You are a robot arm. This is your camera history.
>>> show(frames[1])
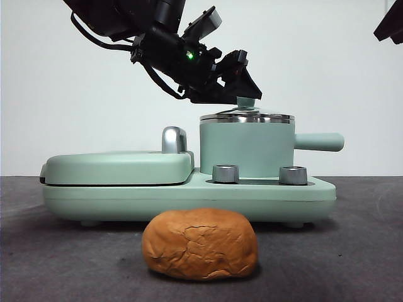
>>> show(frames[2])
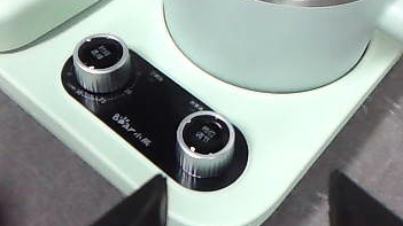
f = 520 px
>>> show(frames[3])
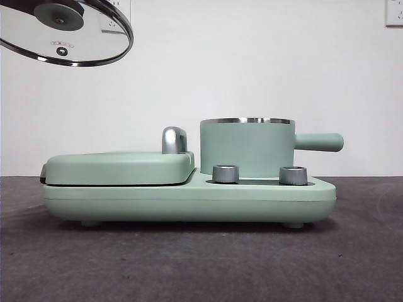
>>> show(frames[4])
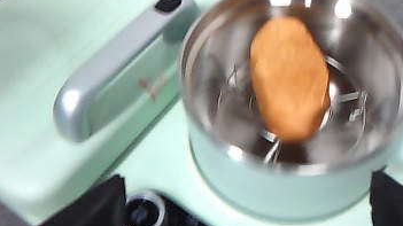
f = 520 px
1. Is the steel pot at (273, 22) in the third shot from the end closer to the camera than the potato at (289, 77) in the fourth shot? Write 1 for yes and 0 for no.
1
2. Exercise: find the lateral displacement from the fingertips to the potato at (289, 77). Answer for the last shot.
28 mm right.
